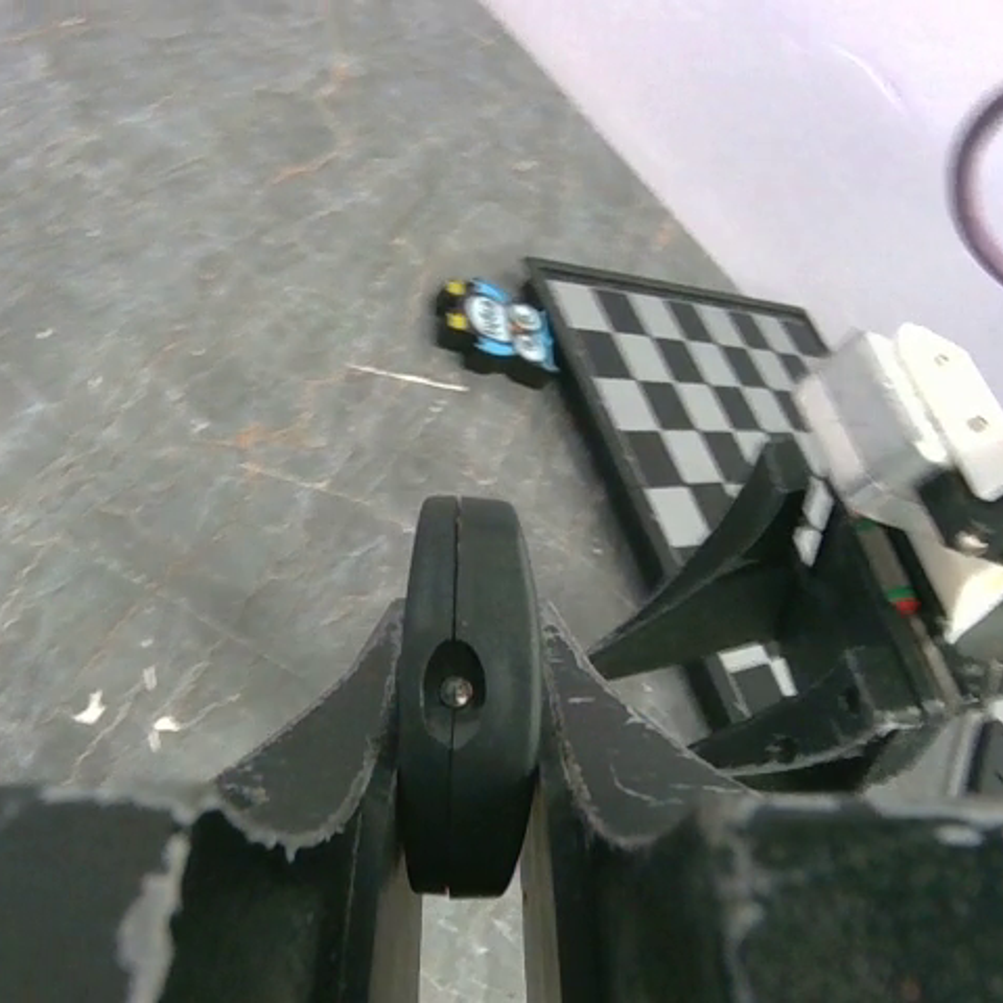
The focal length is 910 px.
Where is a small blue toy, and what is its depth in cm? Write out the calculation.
Position in the image: (492, 324)
Opposite edges: (435, 306), (554, 357)
Span in pixels = sqrt((554 - 435)**2 + (357 - 306)**2) = 129 px
Real span ~ 7.2 cm
Distance = focal length * real span / span in pixels = 910 * 7.2 / 129 = 50.8 cm
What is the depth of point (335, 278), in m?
0.467
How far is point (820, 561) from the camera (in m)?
0.281
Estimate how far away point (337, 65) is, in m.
0.567
